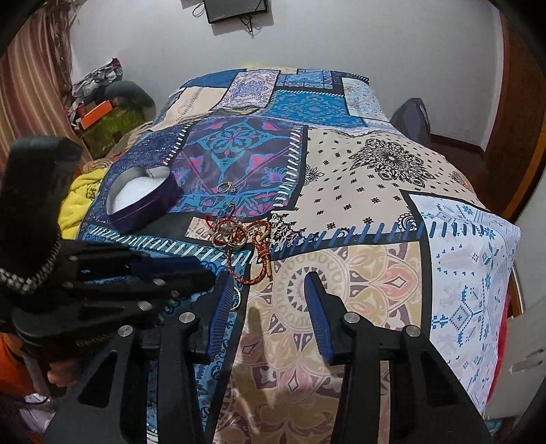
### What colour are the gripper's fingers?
The gripper's fingers are black.

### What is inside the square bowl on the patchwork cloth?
The bowl is round, not square; its inside looks white.

### Not the pixel distance, the real one: how far is the surface at <276, 374> from the spot at pixel <142, 202> (mm)?
214 millimetres

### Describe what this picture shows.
A robot gripper reaches over a surface covered with a patterned patchwork cloth, with a small pile of corded trinkets and a round bowl on it.

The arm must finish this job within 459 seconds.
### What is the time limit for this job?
The time limit is 459 seconds.

